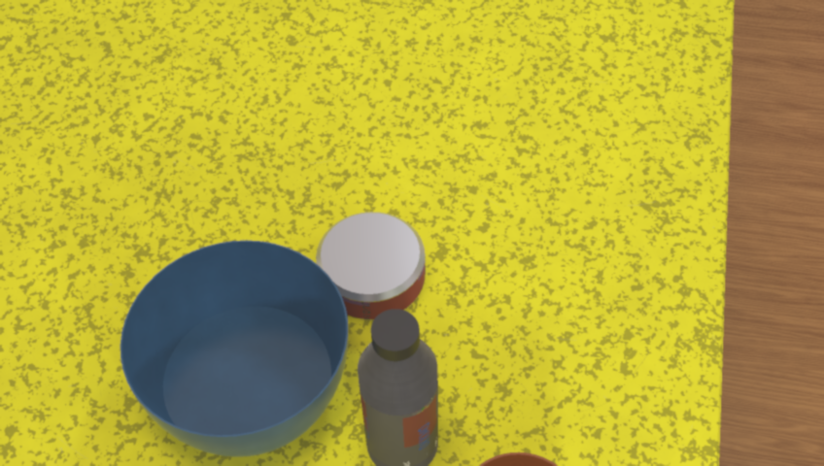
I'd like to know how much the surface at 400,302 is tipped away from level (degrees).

90

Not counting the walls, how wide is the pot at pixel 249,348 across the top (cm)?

15.8

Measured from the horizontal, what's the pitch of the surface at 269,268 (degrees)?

78

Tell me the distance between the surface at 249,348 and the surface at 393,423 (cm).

17.3

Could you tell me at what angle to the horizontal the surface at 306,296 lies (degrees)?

72

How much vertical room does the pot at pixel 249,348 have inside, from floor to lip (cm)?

6.6

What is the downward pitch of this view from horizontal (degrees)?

54

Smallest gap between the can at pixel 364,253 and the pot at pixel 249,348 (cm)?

1.3

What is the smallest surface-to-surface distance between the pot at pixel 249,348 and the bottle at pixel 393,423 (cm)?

2.2

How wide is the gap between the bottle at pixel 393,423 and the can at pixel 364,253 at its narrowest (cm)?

7.8

